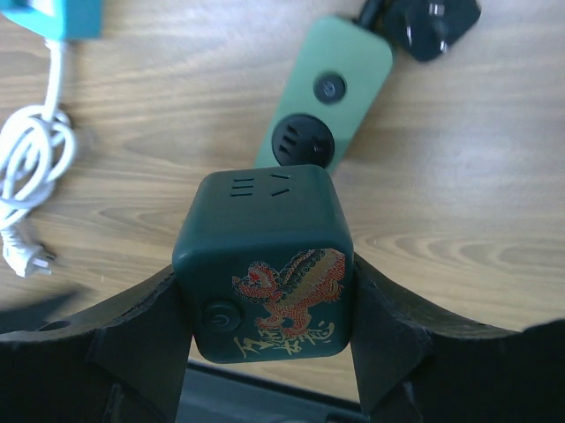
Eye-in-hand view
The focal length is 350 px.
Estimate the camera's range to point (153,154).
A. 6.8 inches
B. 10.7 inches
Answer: B. 10.7 inches
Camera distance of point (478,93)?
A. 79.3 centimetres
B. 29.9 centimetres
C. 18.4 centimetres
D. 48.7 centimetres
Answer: C. 18.4 centimetres
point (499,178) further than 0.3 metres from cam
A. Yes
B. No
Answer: B. No
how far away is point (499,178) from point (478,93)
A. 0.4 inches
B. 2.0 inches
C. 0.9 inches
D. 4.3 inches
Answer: B. 2.0 inches
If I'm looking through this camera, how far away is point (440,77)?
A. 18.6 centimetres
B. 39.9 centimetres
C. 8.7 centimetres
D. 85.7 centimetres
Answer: A. 18.6 centimetres
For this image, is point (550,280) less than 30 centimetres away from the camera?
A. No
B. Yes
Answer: B. Yes
